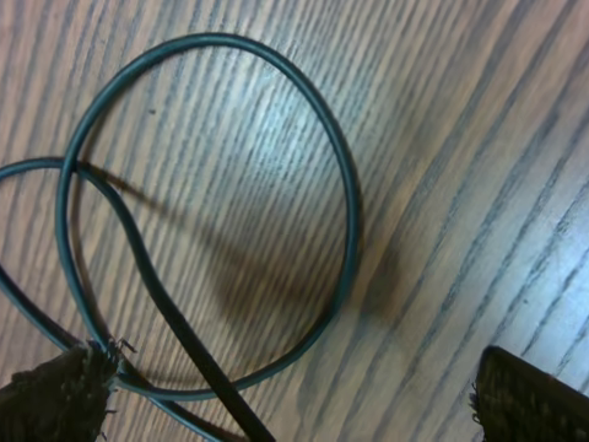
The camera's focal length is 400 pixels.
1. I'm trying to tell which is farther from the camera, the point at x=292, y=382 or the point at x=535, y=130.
point at x=292, y=382
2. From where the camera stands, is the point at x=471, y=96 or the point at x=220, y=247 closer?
point at x=471, y=96
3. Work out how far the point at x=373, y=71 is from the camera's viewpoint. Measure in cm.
12.1
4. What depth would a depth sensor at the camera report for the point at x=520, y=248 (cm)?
12.3
